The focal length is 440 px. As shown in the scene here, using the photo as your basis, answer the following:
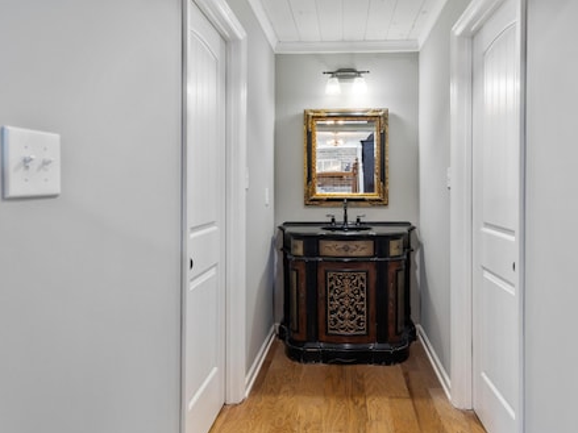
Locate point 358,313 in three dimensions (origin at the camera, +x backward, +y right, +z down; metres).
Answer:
(-2.97, 0.48, 0.66)

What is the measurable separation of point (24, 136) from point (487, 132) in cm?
186

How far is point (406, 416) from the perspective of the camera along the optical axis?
2.25 metres

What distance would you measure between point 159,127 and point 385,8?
6.46 feet

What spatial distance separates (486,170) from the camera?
6.63 feet

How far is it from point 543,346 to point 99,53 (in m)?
1.46

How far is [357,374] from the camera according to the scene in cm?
280

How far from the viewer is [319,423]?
2222 mm

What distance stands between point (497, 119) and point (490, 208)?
42cm

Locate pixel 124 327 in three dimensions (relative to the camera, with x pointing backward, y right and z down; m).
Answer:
(-1.19, -0.42, 0.29)

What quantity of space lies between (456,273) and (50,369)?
1947mm

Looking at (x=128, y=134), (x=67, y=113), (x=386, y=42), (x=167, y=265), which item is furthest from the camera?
(x=386, y=42)

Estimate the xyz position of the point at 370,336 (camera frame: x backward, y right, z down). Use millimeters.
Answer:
(-2952, 558, 806)

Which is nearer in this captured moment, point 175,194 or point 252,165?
point 175,194

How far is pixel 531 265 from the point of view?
1351mm

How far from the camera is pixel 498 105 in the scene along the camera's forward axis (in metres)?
1.85

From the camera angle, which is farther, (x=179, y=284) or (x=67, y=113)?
(x=179, y=284)

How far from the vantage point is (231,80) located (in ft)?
7.64

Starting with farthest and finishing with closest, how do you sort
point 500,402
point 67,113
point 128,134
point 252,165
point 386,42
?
point 386,42
point 252,165
point 500,402
point 128,134
point 67,113

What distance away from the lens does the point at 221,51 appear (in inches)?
89.0

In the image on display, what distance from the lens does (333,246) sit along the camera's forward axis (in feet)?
9.72

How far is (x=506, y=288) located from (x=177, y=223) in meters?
1.38

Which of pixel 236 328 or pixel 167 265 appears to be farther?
pixel 236 328
